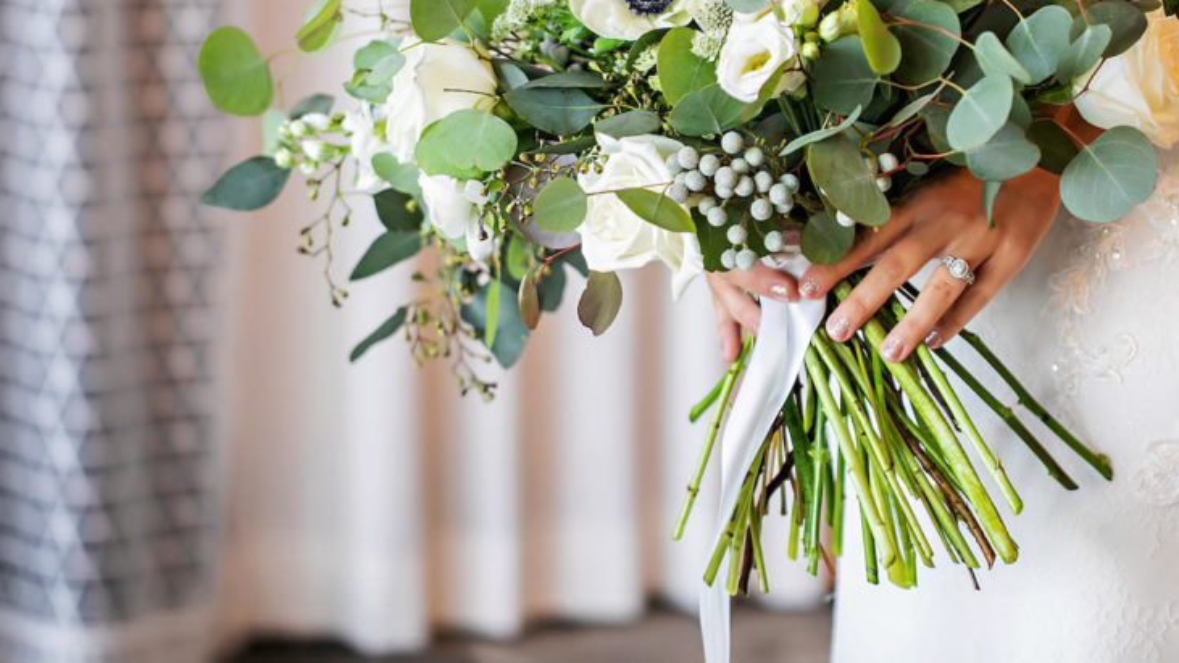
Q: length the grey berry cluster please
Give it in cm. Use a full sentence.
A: The physical length of the grey berry cluster comes to roughly 7.0 cm.
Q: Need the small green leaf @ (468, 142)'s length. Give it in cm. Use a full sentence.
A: The actual length of the small green leaf @ (468, 142) is close to 5.6 cm.
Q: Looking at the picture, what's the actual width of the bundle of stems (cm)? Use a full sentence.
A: Measured across, the bundle of stems comes to 24.2 cm.
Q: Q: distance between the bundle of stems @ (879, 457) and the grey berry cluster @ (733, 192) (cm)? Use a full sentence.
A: The vector from the bundle of stems @ (879, 457) to the grey berry cluster @ (733, 192) has a length of 19.9 cm.
